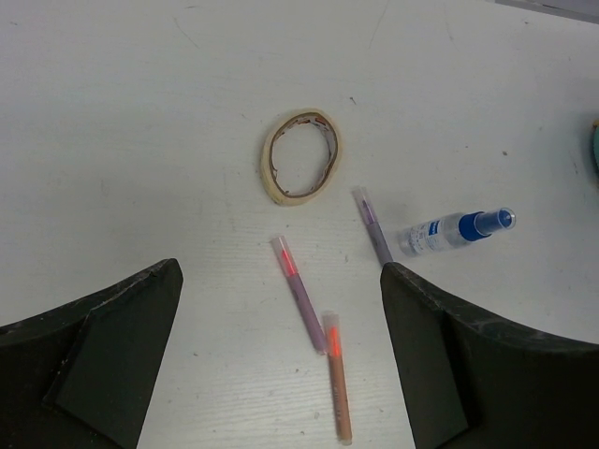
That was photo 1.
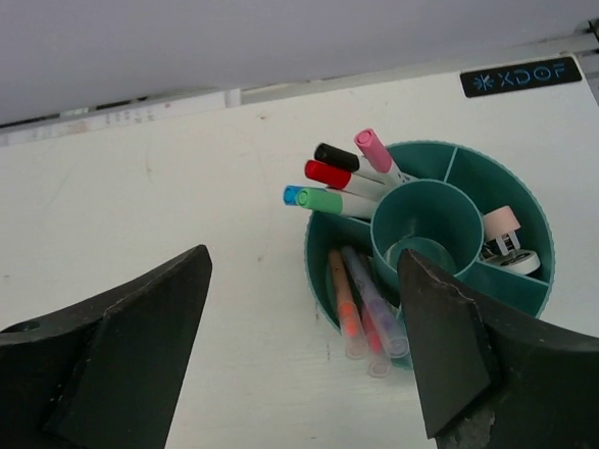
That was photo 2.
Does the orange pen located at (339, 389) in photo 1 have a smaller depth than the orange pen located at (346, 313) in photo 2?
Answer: No
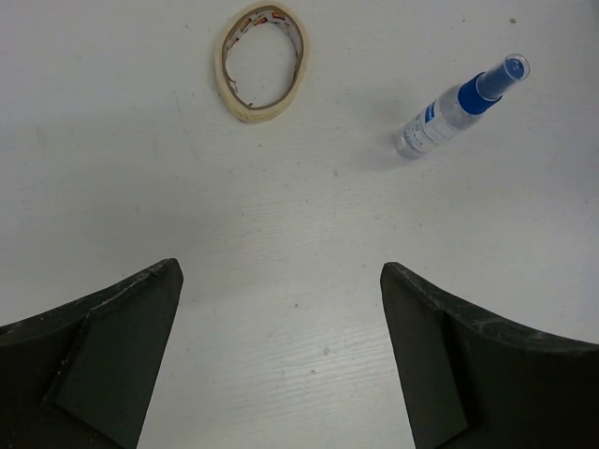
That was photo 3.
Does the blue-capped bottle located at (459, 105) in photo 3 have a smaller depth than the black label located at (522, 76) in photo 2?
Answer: Yes
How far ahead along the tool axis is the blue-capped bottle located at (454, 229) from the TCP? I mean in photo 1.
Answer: 116 millimeters
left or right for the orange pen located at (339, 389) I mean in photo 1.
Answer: Right
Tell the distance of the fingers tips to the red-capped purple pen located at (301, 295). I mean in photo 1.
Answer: 206 millimeters
